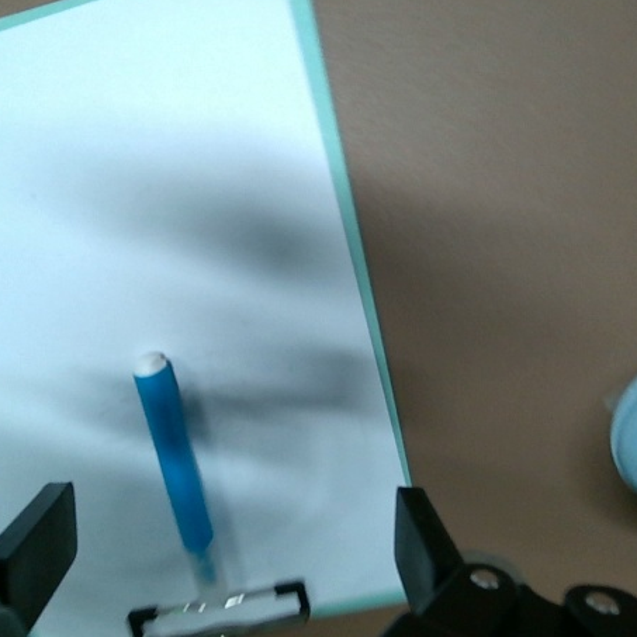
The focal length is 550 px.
The blue marker seen at column 155, row 380 — left of the gripper or not? -> yep
wrist cam says up or down from the gripper axis for the blue marker seen at column 155, row 380? -> up
Camera distance of the blue marker seen at column 155, row 380, in centimetres? A rough figure will do. -> 24
